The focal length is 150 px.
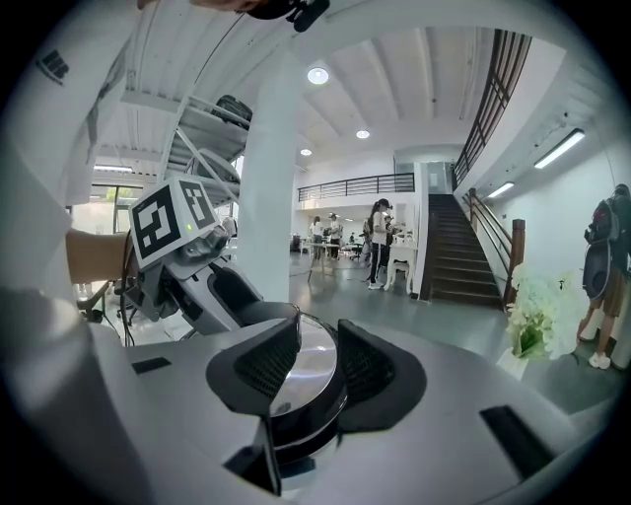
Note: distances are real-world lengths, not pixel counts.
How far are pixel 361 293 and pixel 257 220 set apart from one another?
207.4 centimetres

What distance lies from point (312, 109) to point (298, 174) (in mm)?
3506

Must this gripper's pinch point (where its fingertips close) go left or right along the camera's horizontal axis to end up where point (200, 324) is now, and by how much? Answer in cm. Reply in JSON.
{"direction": "left", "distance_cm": 10.3}

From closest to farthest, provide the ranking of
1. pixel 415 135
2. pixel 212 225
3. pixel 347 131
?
pixel 212 225 → pixel 415 135 → pixel 347 131

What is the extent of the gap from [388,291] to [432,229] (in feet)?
4.008

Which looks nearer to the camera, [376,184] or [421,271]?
[421,271]

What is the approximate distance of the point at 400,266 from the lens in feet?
7.877

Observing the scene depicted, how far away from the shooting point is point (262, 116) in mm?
723

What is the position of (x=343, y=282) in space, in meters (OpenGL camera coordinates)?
(0.522, -0.711, -2.889)

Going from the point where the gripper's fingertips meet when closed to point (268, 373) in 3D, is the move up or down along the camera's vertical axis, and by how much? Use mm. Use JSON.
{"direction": "down", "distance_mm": 19}

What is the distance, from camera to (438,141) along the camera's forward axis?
421.5 cm

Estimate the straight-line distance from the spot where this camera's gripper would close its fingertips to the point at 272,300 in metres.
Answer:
0.855

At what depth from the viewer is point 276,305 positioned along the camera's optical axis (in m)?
0.185

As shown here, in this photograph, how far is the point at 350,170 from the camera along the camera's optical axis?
20.981 feet

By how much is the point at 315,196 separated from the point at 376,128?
432.9 centimetres

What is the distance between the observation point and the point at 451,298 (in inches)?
69.07

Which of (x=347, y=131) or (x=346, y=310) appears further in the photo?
(x=347, y=131)

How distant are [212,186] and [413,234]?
3.134 m

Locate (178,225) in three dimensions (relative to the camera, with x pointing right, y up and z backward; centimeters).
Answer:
(-11.4, 1.8, -9.7)

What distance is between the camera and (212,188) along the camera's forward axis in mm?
896

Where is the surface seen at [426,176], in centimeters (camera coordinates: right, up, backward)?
(163.3, 106.0, -181.8)

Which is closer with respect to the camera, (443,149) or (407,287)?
(407,287)

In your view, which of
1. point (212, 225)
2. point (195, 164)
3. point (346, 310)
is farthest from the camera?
point (346, 310)

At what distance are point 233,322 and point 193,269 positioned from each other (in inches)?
2.56

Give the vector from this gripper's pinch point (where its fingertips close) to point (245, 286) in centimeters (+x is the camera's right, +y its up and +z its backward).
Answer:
(-9.2, -0.2, -8.5)

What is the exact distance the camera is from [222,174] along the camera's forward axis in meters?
0.872

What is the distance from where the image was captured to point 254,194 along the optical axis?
2.471 feet
